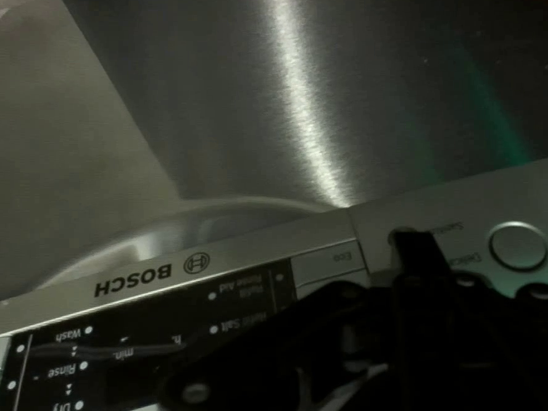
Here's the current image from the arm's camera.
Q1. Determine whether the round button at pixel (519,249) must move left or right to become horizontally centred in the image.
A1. left

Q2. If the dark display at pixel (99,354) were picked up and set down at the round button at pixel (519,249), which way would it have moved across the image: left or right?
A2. right

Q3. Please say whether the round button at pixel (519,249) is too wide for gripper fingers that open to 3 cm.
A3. no

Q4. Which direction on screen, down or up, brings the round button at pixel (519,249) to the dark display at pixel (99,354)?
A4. down

